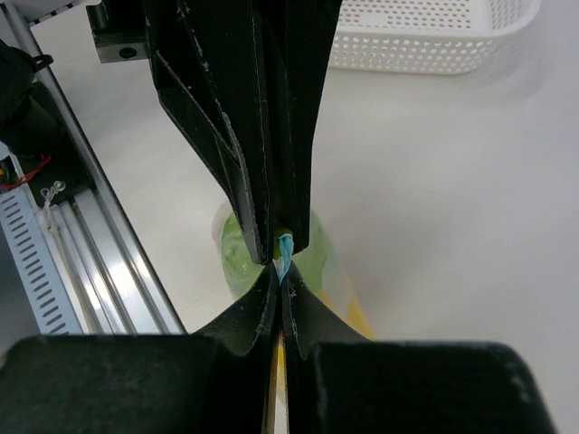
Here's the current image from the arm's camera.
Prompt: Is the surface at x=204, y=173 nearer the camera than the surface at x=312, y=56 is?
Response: no

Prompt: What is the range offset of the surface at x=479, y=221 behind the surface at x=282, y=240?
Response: approx. 26.9 centimeters

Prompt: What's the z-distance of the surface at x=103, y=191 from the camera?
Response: approx. 43.8 centimeters

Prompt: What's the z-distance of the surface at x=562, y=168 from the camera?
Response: approx. 40.5 centimeters

